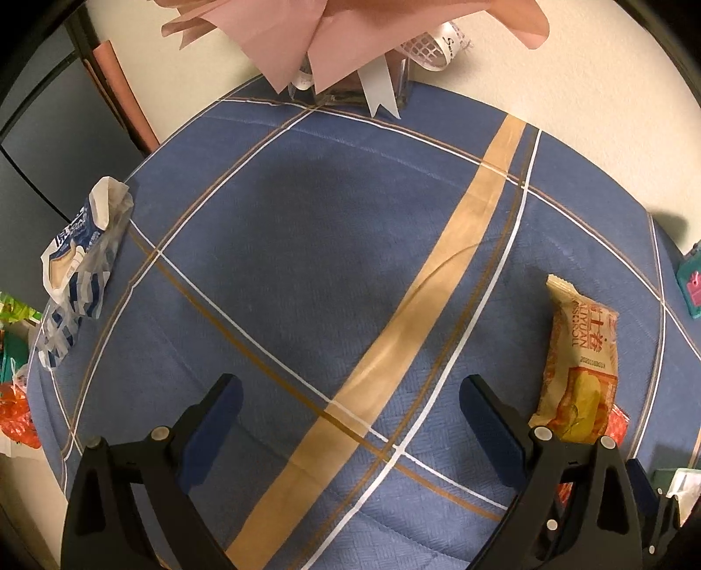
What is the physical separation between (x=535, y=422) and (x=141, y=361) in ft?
0.845

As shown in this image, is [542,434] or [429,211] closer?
[542,434]

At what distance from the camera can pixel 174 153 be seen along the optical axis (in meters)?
0.254

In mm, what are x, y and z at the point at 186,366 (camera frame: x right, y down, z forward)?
(-106, 42, 148)

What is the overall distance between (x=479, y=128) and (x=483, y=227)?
14.7cm

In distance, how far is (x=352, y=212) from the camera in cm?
18.0

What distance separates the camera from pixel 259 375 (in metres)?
0.143

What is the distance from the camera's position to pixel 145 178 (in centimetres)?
24.3

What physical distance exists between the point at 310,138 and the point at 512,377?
0.256m

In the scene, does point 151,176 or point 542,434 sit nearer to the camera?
point 542,434

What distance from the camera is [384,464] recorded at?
0.120 metres

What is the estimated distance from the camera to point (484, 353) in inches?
5.39

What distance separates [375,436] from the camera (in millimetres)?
126

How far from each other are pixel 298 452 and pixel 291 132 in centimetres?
27.5

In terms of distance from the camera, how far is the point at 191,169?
22.8cm

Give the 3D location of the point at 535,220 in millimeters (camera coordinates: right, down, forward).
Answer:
(145, -63, 166)

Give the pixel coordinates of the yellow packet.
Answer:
[583, 364]

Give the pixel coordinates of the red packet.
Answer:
(618, 421)

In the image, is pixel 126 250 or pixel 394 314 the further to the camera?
pixel 126 250

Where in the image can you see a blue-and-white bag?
(79, 272)
